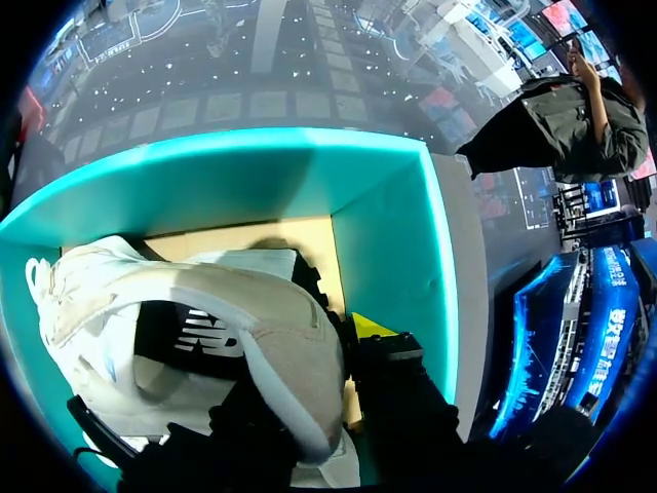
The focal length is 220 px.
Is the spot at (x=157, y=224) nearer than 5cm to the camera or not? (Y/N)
N
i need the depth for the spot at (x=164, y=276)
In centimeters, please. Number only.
6.6
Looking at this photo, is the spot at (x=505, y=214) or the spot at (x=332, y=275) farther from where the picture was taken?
spot at (x=505, y=214)
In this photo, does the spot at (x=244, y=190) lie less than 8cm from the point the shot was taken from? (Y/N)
N
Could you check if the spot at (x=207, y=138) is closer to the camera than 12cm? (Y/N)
Y
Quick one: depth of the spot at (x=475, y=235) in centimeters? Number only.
31.5
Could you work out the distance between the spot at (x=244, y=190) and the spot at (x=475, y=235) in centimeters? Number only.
35.6
